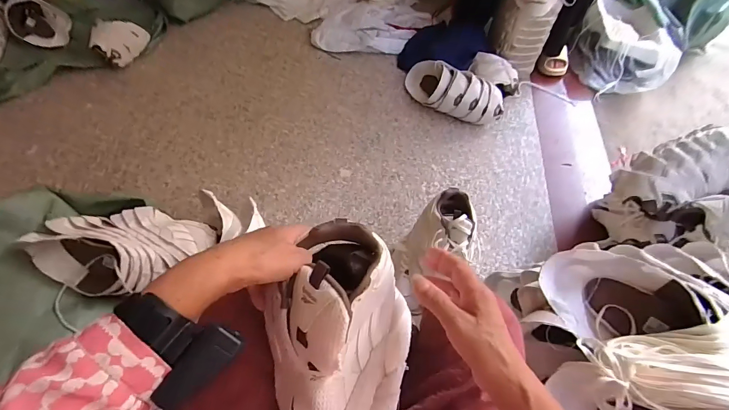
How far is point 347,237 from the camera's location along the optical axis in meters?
0.39

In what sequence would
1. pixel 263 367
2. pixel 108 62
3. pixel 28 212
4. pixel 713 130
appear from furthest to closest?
pixel 108 62, pixel 713 130, pixel 28 212, pixel 263 367

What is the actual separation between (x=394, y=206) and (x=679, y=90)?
4.762 feet

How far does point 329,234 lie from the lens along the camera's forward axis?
38.6cm

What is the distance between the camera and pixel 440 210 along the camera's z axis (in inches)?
31.71

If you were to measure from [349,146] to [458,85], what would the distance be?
0.41m

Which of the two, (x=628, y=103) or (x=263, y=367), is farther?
(x=628, y=103)

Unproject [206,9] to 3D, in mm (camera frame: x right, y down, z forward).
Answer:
(-671, -829, 1485)

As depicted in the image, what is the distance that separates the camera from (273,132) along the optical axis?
1190mm

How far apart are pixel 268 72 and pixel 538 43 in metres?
0.99

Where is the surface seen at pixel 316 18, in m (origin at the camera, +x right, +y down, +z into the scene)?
(-0.212, -0.821, 1.540)

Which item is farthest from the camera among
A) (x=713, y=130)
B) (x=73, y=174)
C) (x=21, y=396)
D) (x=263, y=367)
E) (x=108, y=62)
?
(x=108, y=62)

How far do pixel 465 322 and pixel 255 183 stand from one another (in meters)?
0.87

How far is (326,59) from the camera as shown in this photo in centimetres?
140.3

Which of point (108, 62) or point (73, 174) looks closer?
point (73, 174)

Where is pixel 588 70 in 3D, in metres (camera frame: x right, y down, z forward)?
(0.881, -0.531, 1.380)

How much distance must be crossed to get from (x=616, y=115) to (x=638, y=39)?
36.4cm

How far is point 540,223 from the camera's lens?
1043 mm

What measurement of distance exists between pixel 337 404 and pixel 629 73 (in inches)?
63.37

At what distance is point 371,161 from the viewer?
1133 millimetres

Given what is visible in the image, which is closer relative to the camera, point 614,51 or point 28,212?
point 28,212

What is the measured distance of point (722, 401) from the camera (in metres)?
0.42

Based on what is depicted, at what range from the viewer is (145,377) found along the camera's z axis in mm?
256
